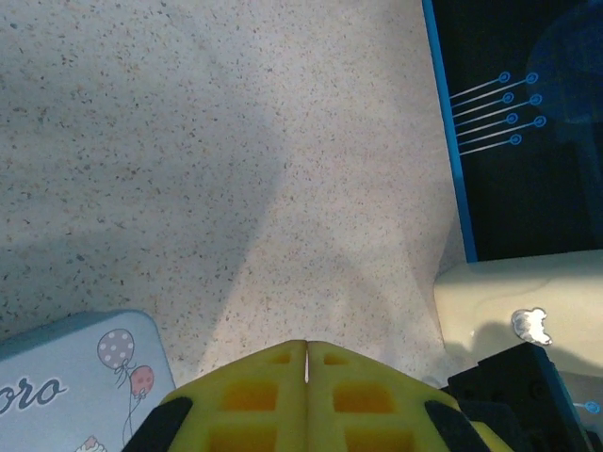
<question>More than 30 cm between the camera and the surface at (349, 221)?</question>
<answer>yes</answer>
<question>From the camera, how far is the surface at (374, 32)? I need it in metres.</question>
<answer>I'd estimate 0.514 m.</answer>
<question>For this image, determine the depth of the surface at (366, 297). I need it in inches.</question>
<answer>It's roughly 16.4 in from the lens.</answer>
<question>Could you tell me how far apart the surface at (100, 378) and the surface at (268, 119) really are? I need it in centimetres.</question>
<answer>Somewhere around 26.2 cm.</answer>
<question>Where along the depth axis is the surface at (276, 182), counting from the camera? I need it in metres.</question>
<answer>Somewhere near 0.346 m.</answer>
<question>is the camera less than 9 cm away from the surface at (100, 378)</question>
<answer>no</answer>
